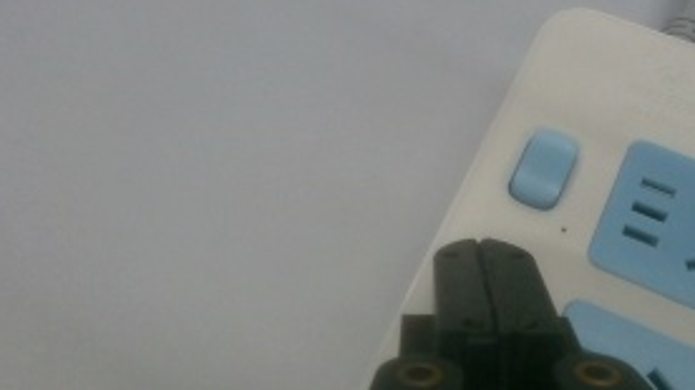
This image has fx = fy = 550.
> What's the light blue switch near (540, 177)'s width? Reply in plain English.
The real width of the light blue switch near (540, 177) is roughly 1.2cm.
